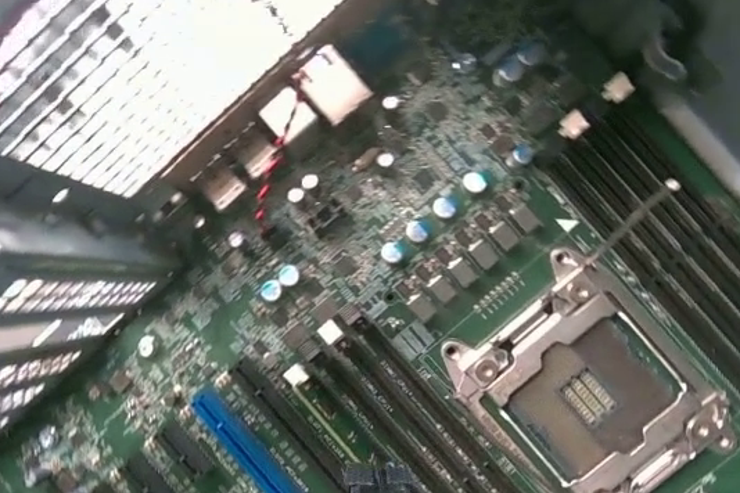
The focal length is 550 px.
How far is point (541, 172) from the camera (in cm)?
21.2
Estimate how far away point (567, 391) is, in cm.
21.2
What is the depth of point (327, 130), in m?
0.208
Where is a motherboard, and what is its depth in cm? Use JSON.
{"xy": [449, 305], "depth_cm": 21.5}
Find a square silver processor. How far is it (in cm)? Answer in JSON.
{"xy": [603, 409], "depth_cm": 21.1}
